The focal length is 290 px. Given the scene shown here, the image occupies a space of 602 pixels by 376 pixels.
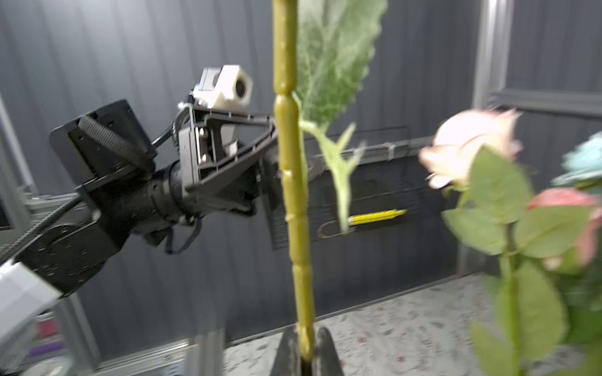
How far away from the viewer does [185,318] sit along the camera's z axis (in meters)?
0.721

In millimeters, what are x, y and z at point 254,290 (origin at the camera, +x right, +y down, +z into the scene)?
(-115, 239, 744)

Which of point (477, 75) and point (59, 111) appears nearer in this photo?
point (59, 111)

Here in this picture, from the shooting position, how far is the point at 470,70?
2.307 ft

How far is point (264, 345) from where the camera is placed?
0.691m

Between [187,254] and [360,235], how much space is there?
1.393 feet

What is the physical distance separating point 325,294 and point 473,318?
14.18 inches

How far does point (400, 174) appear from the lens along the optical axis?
0.720 m

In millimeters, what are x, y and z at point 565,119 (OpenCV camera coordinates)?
(535, -130, 570)

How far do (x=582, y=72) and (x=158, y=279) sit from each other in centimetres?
94.8

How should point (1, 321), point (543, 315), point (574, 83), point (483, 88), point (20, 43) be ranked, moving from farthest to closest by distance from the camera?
point (483, 88), point (574, 83), point (20, 43), point (1, 321), point (543, 315)

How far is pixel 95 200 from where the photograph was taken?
0.936 feet

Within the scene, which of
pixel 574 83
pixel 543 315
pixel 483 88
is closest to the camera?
pixel 543 315

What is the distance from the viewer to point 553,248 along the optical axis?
0.675 ft

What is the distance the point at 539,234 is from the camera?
21.0 centimetres

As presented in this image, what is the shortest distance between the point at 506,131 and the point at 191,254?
0.634 meters

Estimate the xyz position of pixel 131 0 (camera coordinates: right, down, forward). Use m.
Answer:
(-0.290, -0.303, 0.501)

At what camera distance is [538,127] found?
625 millimetres

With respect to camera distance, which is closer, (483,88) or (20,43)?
(20,43)

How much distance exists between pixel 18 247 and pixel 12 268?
18 mm

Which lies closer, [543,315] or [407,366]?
[543,315]

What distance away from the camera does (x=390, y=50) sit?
2.096 feet

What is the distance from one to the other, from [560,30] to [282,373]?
776 mm
